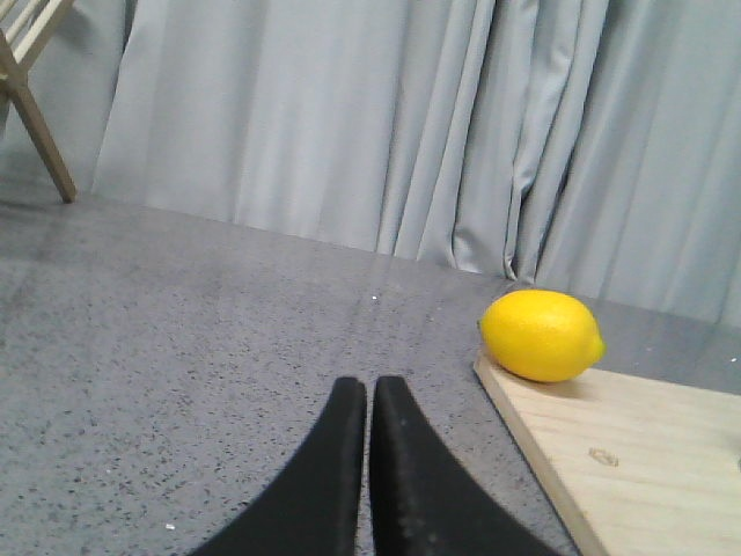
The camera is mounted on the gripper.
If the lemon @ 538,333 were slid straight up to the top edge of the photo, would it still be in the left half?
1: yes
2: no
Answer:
2: no
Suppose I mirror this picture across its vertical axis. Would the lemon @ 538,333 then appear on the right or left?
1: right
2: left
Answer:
2: left
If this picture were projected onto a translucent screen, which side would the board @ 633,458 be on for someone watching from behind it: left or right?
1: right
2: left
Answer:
2: left
